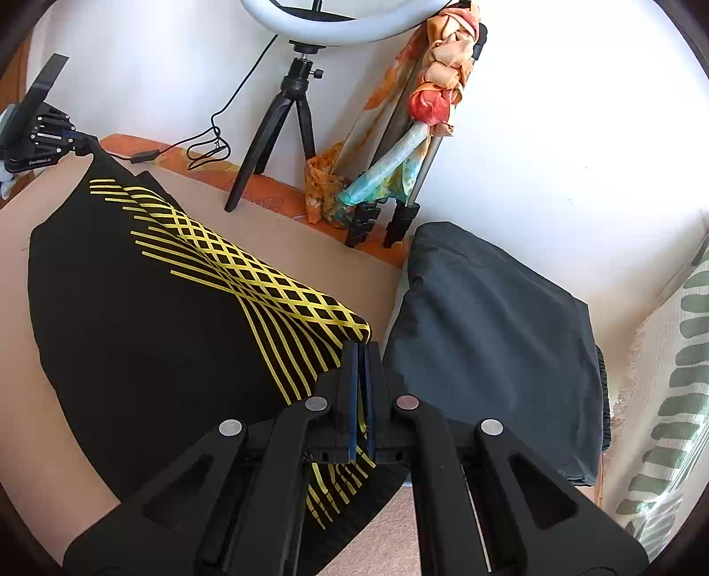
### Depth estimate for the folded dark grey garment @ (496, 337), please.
8.2 in

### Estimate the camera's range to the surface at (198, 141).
15.3 in

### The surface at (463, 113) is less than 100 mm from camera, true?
No

